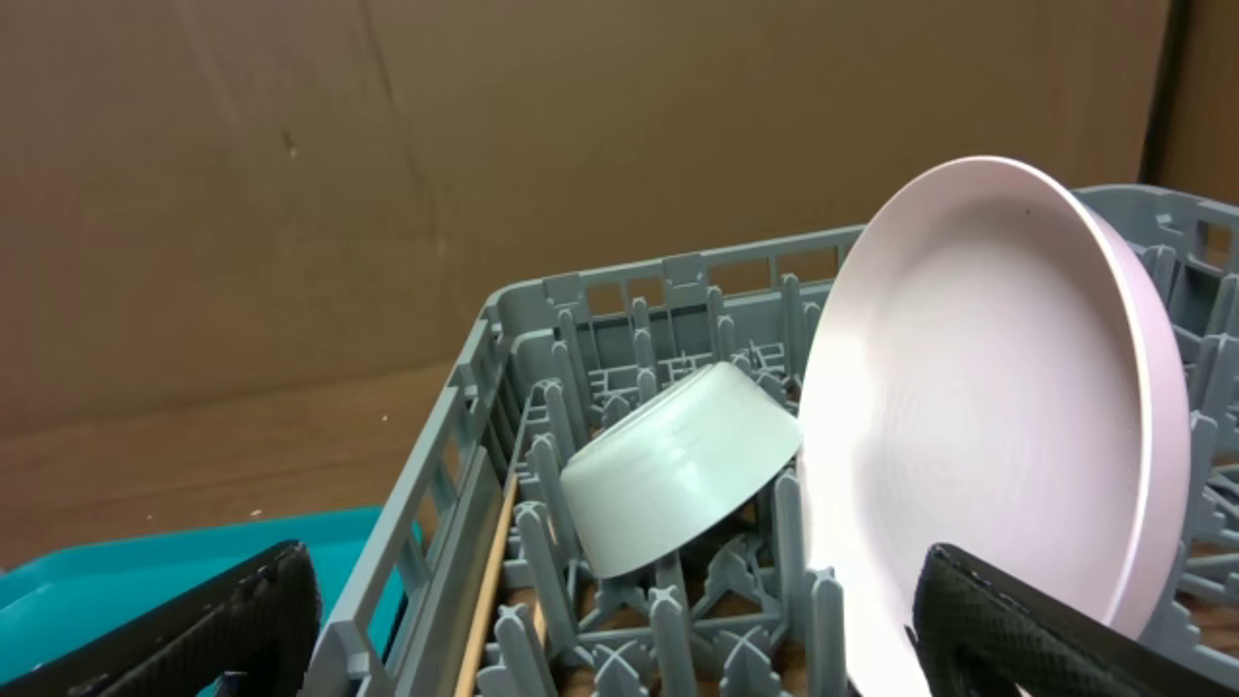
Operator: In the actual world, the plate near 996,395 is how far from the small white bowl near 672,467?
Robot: About 4 in.
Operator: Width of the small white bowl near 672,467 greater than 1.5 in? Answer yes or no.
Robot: Yes.
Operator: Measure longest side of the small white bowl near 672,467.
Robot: About 4 in.
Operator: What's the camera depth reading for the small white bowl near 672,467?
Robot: About 9 in.
